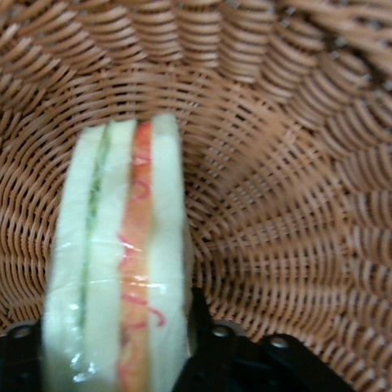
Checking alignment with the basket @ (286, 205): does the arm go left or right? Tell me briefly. In the photo, the basket @ (286, 205) is found to the right of the gripper.
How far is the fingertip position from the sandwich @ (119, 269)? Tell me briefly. The distance separating the sandwich @ (119, 269) from the fingertips is 6.4 cm.
